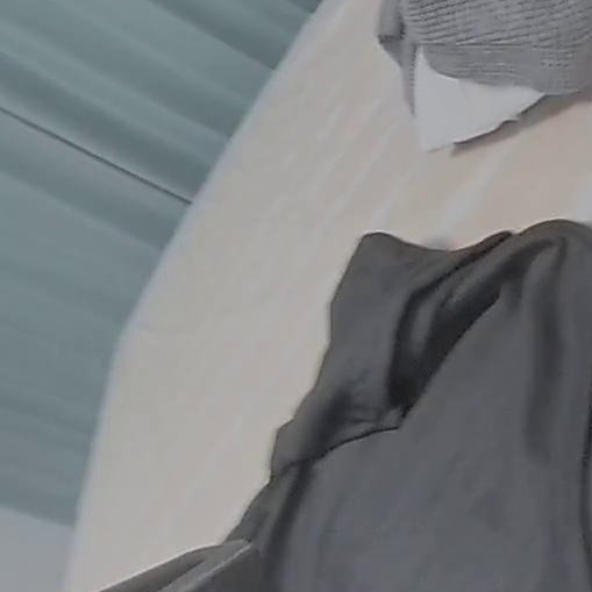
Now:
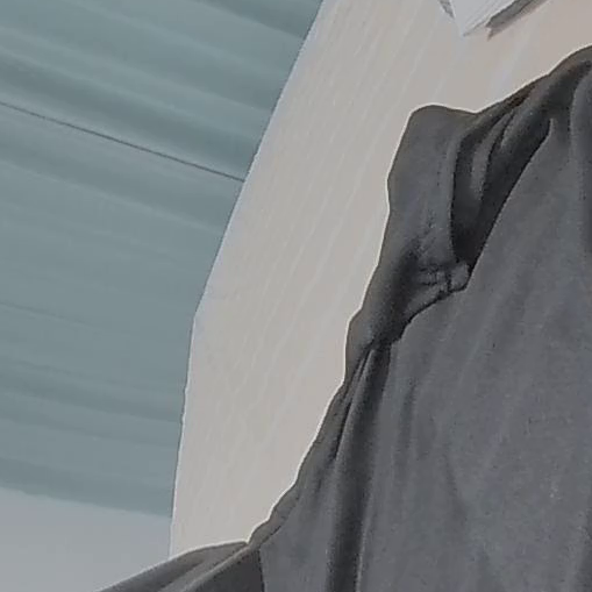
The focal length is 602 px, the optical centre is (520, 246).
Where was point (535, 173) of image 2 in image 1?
[481, 336]
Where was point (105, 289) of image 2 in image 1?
[34, 291]
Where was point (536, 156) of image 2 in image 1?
[484, 317]
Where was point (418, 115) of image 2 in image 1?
[368, 240]
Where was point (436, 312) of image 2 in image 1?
[364, 447]
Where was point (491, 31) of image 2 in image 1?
[456, 152]
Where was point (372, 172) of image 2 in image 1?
[316, 264]
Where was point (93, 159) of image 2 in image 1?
[41, 158]
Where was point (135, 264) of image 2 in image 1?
[68, 271]
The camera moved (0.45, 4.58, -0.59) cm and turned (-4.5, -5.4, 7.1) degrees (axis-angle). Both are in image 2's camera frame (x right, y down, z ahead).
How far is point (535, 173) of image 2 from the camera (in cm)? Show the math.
In image 1: (481, 336)
Lens distortion: small
Without the rotation = (481, 336) rotated by (4.5, 5.4, -7.1) degrees = (546, 289)
Parallax in y = 289 - 173 = 116 px
Pixels from centre = 289 - 246 = 43 px
Depth = (focal length * move down - pixels from centre * move ahead) / parallax = (602 * 4.58 - 43 * (-0.59)) / 116 = (2757.16 - (-25.37)) / 116 = 2782.53 / 116 = 24.0 cm
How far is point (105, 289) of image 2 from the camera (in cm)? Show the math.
In image 1: (34, 291)
Lens distortion: too large to triangulate
Estimated depth ≈ 158.1 cm
